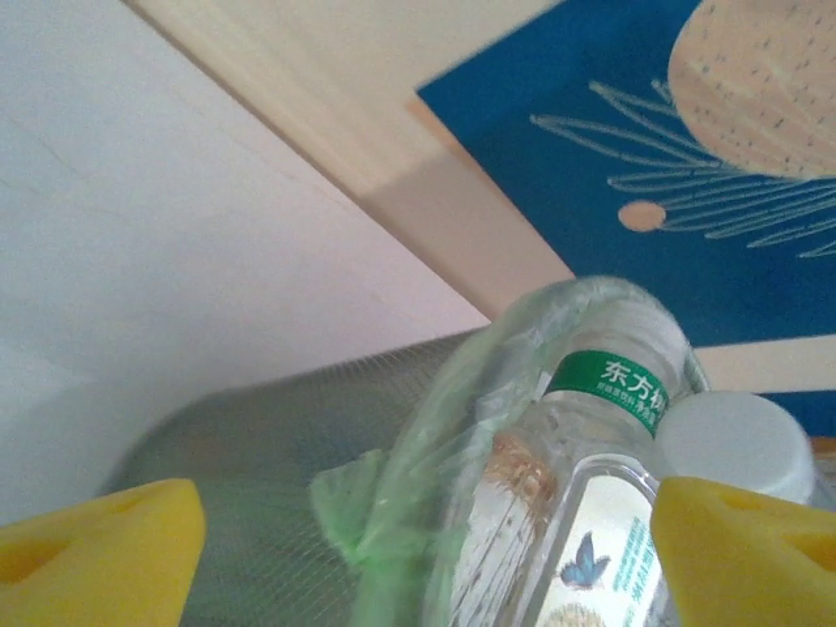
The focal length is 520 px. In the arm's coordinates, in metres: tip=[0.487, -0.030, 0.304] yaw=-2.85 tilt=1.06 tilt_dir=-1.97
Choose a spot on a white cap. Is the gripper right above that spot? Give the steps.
White cap: pixel (733, 438)
Spot straight below the gripper: (38, 479)
Error right in the image ≈ 0.099 m
Error up in the image ≈ 0.013 m
Image right, in the arm's axes = (cos(yaw), sin(yaw)) = (cos(-2.85), sin(-2.85)) = (-0.958, -0.287)
Image up, in the arm's axes = (-sin(yaw), cos(yaw)) = (0.287, -0.958)
Move = error right × image right + error up × image up = 0.099 × (-0.958, -0.287) + 0.013 × (0.287, -0.958) = (-0.091, -0.041) m
Target = tip + move = (0.487, -0.030) + (-0.091, -0.041) = (0.396, -0.071) m
Length of the move = √((-0.091)² + (-0.041)²) = 0.100 m
Lined up (within 0.02 m)? 0.100 ≥ 0.02, so no
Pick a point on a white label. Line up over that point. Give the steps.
White label: pixel (608, 575)
Spot straight below the gripper: (38, 479)
Error right in the image ≈ 0.060 m
Error up in the image ≈ -0.020 m
Image right, in the arm's axes = (cos(yaw), sin(yaw)) = (cos(-2.85), sin(-2.85)) = (-0.958, -0.287)
Image up, in the arm's axes = (-sin(yaw), cos(yaw)) = (0.287, -0.958)
Move = error right × image right + error up × image up = 0.060 × (-0.958, -0.287) + (-0.020) × (0.287, -0.958) = (-0.063, 0.002) m
Target = tip + move = (0.487, -0.030) + (-0.063, 0.002) = (0.424, -0.028) m
Length of the move = √((-0.063)² + 0.002²) = 0.063 m
Lined up to begin with (within 0.02 m)? 0.063 ≥ 0.02, so no
